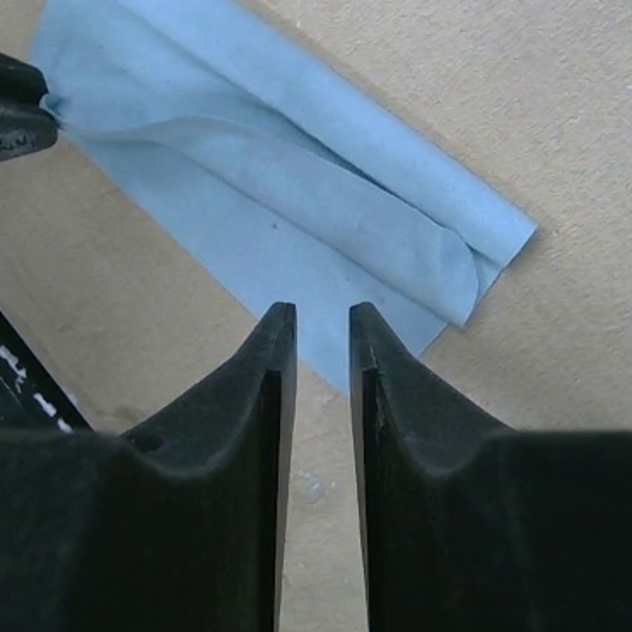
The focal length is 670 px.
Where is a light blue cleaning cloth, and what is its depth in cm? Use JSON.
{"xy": [306, 197], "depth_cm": 17.3}
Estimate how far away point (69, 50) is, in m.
0.188
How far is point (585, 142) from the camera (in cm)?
15.2
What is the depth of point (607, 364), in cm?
16.0
